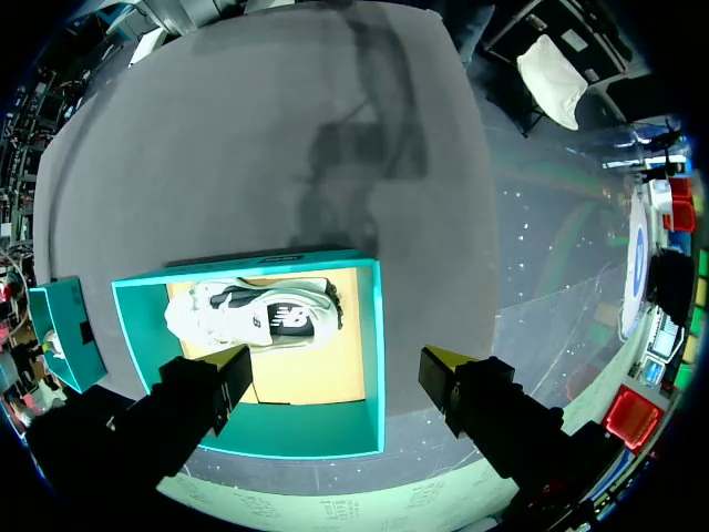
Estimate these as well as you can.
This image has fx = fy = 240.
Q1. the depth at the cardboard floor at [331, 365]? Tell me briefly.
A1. The cardboard floor at [331, 365] sits 388 mm from the camera.

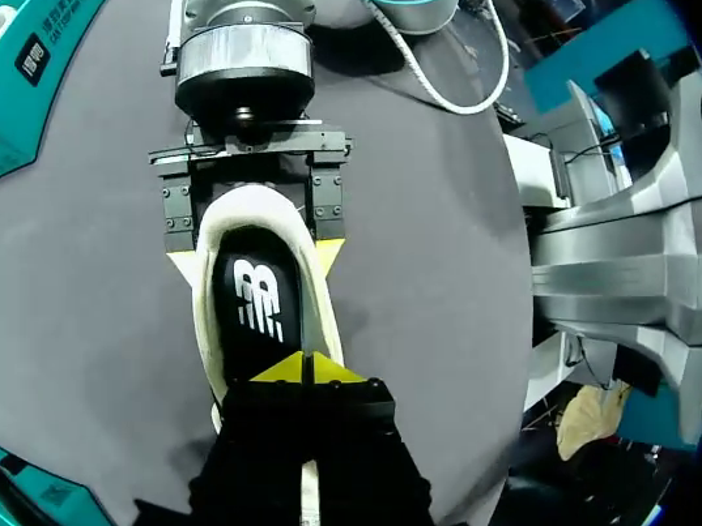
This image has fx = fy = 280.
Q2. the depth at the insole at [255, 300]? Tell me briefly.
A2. The insole at [255, 300] sits 178 mm from the camera.

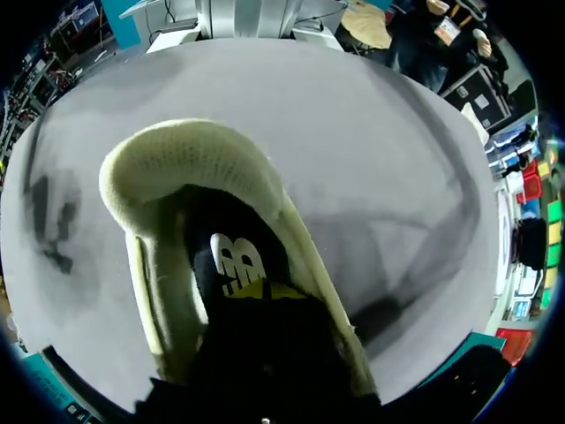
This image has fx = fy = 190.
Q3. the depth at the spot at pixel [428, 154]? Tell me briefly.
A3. The spot at pixel [428, 154] sits 204 mm from the camera.

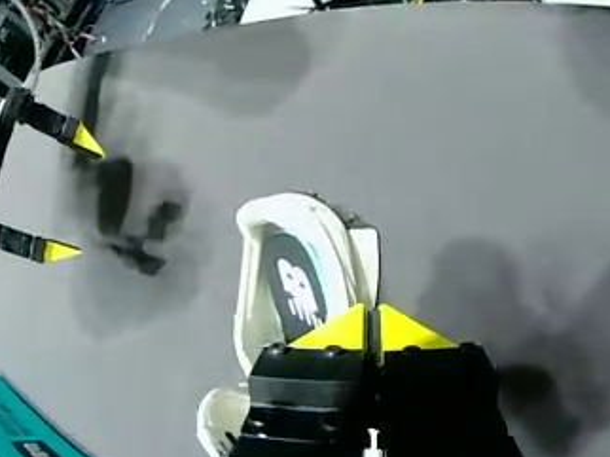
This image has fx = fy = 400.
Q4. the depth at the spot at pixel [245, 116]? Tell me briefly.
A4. The spot at pixel [245, 116] sits 437 mm from the camera.

